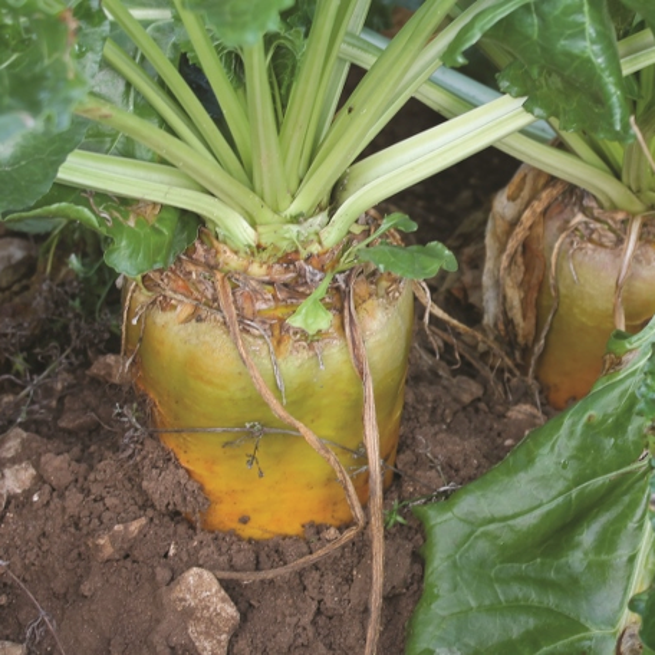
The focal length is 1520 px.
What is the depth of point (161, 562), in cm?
69.2
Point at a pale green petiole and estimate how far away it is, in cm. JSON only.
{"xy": [421, 160], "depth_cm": 64.7}
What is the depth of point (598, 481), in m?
0.651
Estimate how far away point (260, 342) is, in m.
0.652
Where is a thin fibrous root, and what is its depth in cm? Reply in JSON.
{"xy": [302, 430], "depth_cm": 64.6}
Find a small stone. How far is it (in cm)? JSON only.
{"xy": [117, 540], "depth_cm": 69.2}
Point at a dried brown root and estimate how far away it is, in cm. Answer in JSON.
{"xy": [461, 331], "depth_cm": 73.9}
